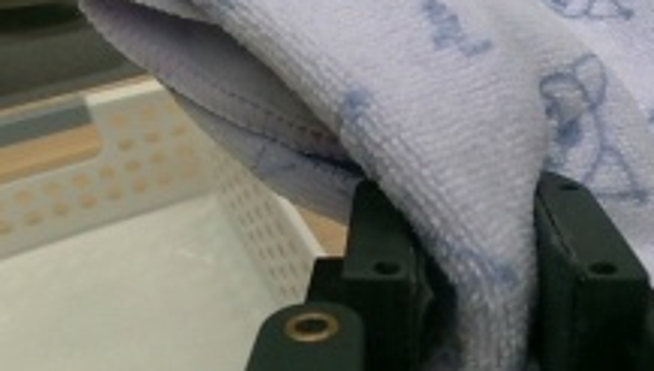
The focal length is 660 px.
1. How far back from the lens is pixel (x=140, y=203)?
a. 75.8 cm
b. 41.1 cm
b.
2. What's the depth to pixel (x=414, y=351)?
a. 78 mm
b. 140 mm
a.
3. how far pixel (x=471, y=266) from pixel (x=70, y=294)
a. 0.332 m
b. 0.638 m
a.
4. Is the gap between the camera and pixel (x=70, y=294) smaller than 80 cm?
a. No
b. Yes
b.
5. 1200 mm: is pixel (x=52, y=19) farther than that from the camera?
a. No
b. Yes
b.
